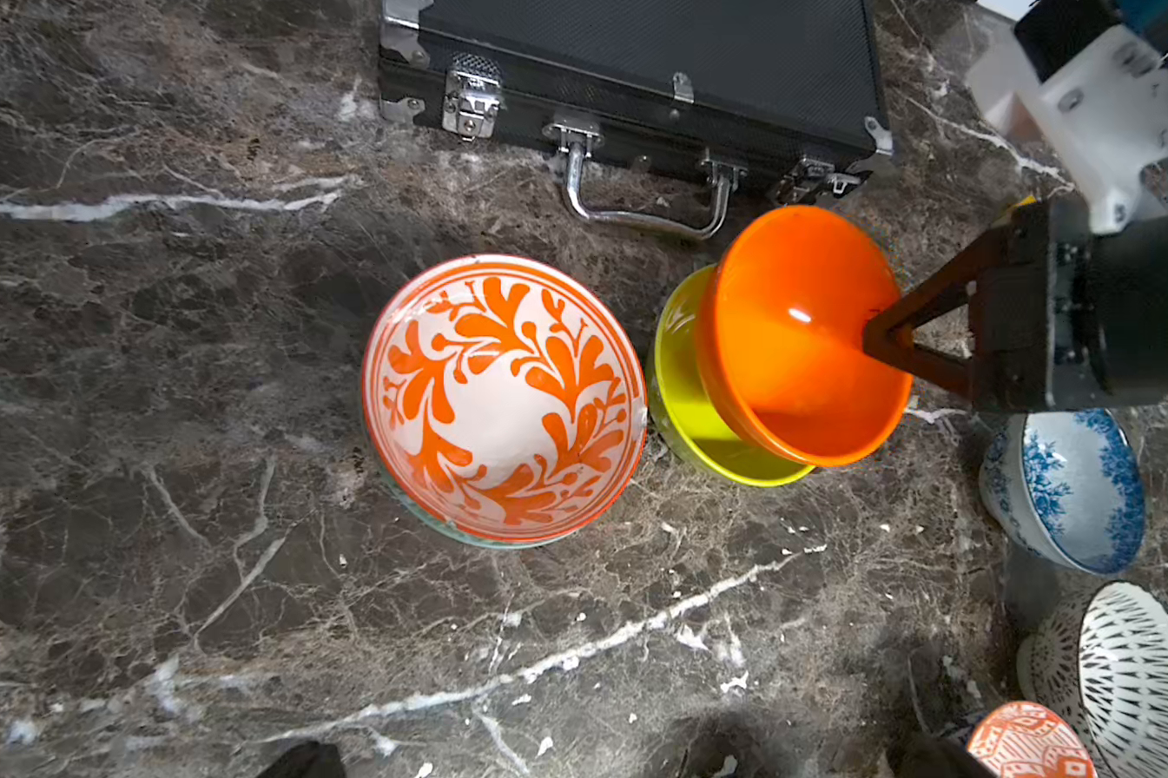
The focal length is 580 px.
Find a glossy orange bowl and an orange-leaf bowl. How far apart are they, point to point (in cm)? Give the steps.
Glossy orange bowl: at (803, 397), depth ≈ 30.7 cm
Orange-leaf bowl: at (502, 375), depth ≈ 27.6 cm
Difference in the image plane ≈ 15.2 cm
Depth difference = 30.7 − 27.6 = 3.1 cm
Straight-line distance = √(difference in the image plane² + depth difference²) = √(15.2² + 3.1²) = 15.5 cm
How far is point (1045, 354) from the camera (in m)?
0.193
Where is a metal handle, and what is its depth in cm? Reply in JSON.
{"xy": [577, 136], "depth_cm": 31.8}
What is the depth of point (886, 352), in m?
0.264
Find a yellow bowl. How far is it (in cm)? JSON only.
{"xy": [704, 444], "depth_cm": 29.8}
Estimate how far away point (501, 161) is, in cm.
32.9
